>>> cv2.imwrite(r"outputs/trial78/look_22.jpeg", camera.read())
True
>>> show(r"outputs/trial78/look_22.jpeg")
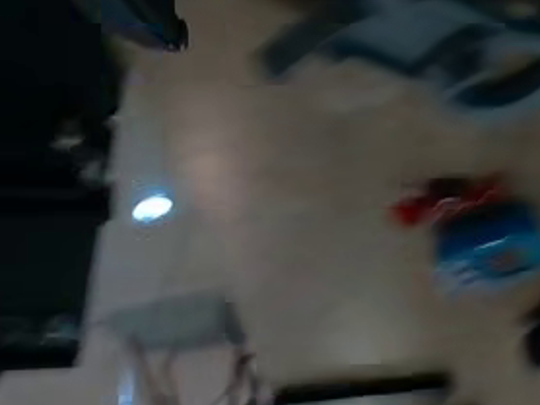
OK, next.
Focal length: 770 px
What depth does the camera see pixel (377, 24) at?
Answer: 25.7 centimeters
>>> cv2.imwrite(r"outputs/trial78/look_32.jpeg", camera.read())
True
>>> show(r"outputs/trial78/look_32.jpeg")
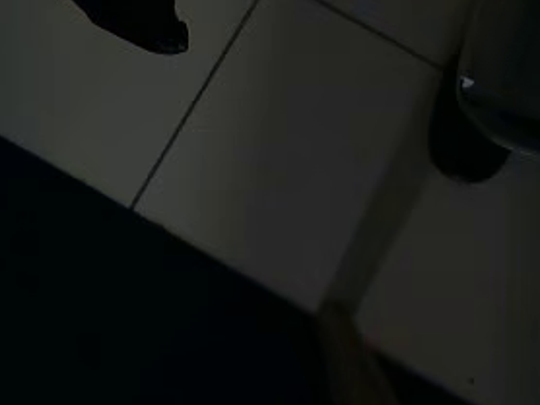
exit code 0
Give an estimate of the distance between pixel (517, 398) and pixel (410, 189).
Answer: 19.8 centimeters
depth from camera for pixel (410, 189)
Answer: 65.6 centimeters
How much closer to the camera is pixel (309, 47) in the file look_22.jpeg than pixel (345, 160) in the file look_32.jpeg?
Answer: 40.7 centimeters
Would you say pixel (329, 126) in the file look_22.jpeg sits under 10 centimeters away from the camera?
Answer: no
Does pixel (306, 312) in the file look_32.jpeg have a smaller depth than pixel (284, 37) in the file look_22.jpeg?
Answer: no
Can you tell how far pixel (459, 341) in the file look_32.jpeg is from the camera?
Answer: 65.1 centimeters
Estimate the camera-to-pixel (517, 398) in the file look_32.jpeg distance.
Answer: 64.5 centimeters
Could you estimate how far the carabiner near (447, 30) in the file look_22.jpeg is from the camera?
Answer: 26.8 centimeters
